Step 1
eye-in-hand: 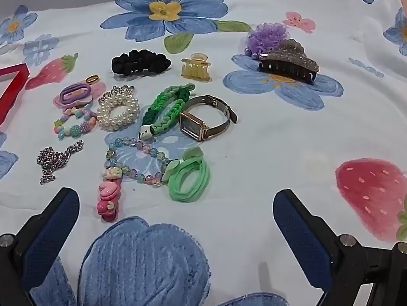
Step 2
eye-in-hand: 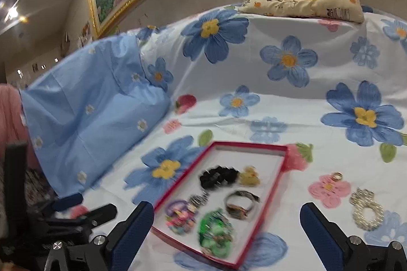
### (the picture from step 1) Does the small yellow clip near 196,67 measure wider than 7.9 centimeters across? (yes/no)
no

